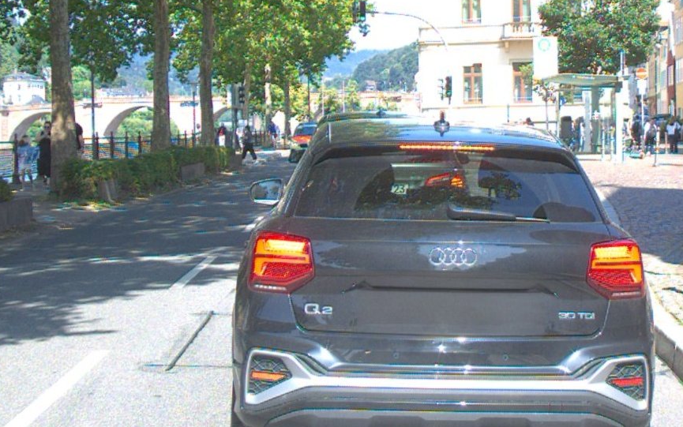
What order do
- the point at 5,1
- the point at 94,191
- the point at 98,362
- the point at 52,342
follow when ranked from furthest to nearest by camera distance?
1. the point at 5,1
2. the point at 94,191
3. the point at 52,342
4. the point at 98,362

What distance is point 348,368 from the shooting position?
4880 mm

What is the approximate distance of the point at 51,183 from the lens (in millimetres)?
33328

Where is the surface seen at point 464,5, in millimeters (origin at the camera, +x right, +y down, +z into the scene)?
(6702, -10762, 68496)

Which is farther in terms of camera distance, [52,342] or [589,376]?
[52,342]

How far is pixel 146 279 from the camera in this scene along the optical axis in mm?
12624

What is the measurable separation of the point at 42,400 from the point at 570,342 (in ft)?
11.5

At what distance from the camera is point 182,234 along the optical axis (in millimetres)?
17862

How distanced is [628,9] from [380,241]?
3971 cm

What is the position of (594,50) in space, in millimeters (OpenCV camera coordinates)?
(8737, -5329, 43419)

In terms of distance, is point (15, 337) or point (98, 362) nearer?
point (98, 362)

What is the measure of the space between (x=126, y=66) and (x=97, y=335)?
39.8m

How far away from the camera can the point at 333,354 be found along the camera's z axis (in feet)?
15.6

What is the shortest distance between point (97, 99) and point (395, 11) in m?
16.5

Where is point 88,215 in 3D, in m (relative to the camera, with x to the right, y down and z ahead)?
(-4.69, 0.02, 24.00)

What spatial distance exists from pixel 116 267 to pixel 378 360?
9.64 metres

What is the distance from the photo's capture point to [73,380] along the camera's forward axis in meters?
7.66

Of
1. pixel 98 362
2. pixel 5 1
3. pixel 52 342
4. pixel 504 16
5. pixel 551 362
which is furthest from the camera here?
pixel 504 16

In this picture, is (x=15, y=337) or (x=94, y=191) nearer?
(x=15, y=337)

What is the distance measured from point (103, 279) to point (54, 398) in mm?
5771

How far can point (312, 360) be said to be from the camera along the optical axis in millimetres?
4969

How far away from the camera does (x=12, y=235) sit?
19.4m

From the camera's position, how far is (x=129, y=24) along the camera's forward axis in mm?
49314
